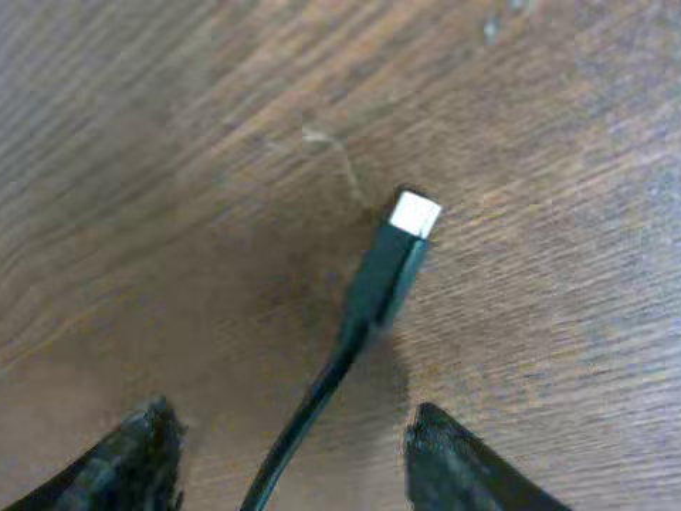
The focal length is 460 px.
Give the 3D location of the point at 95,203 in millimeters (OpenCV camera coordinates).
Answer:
(-70, -15, 126)

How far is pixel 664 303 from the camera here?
9.0 cm

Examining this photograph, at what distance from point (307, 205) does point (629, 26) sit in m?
0.07

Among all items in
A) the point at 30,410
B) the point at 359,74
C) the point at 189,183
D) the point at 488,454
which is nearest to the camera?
the point at 488,454

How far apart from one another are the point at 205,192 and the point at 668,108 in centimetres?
9.4

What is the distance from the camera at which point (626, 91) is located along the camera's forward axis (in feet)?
0.27

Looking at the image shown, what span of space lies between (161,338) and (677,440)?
126 millimetres

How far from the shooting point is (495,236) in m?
0.10

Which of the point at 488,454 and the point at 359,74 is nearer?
the point at 488,454

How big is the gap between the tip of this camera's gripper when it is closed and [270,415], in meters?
0.04

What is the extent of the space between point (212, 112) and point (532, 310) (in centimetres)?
8.3

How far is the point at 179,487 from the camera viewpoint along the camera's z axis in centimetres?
15.2

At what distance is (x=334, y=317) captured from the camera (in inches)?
4.44

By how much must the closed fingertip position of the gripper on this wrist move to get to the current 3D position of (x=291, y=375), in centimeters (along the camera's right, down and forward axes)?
(-0.4, -0.3, 2.7)

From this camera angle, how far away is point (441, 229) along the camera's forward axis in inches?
3.86

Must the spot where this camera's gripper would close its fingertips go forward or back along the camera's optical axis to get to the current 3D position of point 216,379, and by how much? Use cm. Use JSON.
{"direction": "forward", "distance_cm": 3.7}

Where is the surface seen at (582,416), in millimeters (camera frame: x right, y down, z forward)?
(50, 34, 101)

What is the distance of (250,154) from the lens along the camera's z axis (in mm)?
106

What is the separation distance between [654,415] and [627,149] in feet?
0.17

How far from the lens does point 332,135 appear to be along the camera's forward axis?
99mm

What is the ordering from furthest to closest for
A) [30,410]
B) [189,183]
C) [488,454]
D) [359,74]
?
[30,410], [189,183], [359,74], [488,454]

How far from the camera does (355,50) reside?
93 millimetres

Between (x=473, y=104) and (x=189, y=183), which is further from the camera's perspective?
(x=189, y=183)

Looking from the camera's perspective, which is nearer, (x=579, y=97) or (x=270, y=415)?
(x=579, y=97)

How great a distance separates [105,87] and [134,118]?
0.037 feet

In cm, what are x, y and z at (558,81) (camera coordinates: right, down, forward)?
(3.8, -3.1, 8.4)

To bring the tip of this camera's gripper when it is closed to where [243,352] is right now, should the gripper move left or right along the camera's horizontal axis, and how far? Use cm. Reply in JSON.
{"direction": "left", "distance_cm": 1.8}
